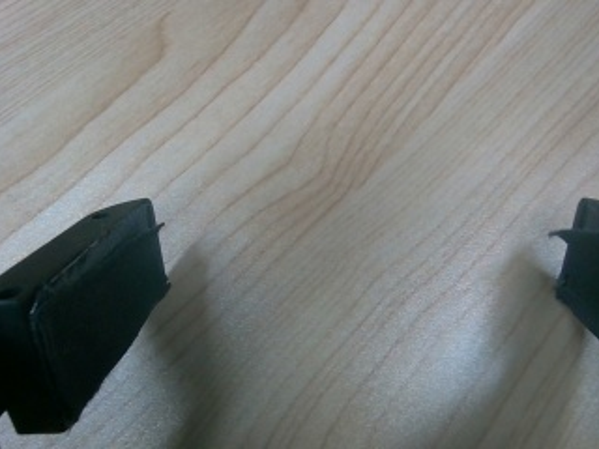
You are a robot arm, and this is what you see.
depth of the spot at [277, 406]
(A) 90 mm (B) 178 mm (C) 126 mm
(A)
Of the two, the spot at [502, 148] and the spot at [90, 57], which one is farther back?
(A) the spot at [502, 148] (B) the spot at [90, 57]
(B)
Estimate how far the spot at [12, 49] lies from the spot at [502, 148] in the physical scene.
(A) 149 mm (B) 296 mm (C) 210 mm (D) 416 mm
(A)
Roughly how far is the spot at [152, 186] from the spot at [90, 57] in the actual scene?
(A) 50 mm (B) 83 mm (C) 31 mm
(A)
At what distance from the camera does the spot at [152, 186] appear?
(A) 111 mm (B) 74 mm
(A)
Find the depth of the spot at [133, 247].
(A) 150 mm (B) 80 mm
(B)
